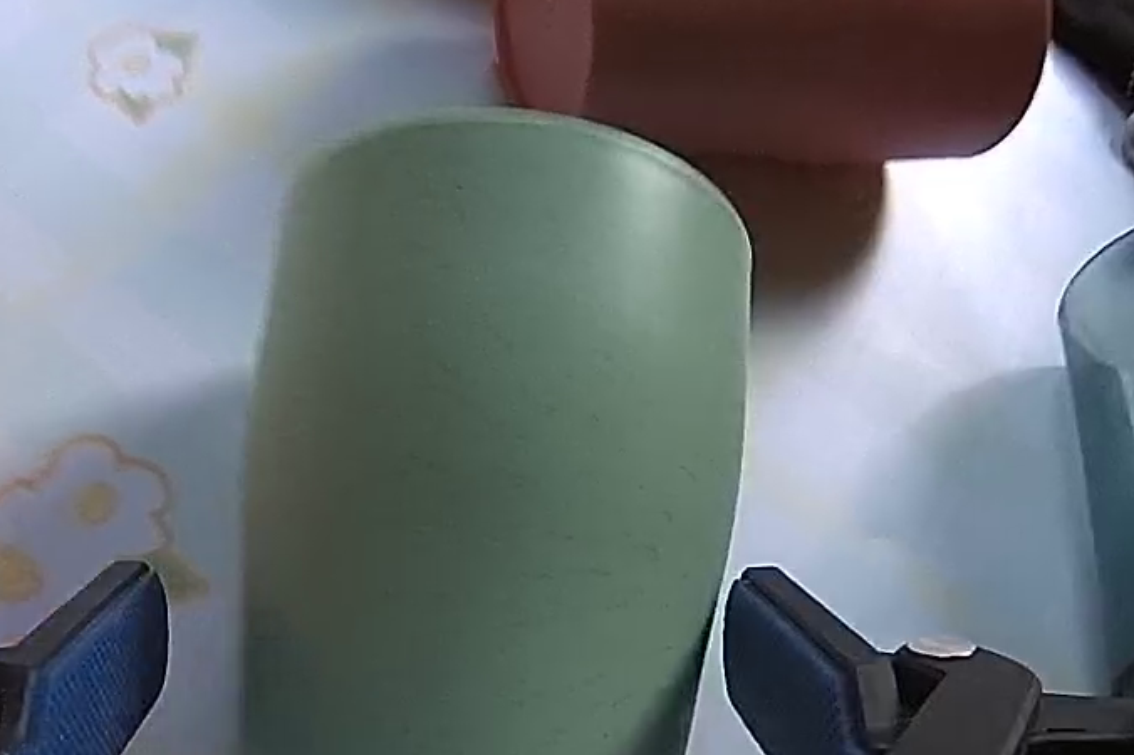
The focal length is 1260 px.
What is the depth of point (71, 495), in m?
0.188
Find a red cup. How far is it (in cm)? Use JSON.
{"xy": [812, 9], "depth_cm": 22.6}
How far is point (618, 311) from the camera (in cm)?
13.0
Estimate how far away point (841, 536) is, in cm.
22.6
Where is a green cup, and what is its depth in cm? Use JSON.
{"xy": [495, 411], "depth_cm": 12.5}
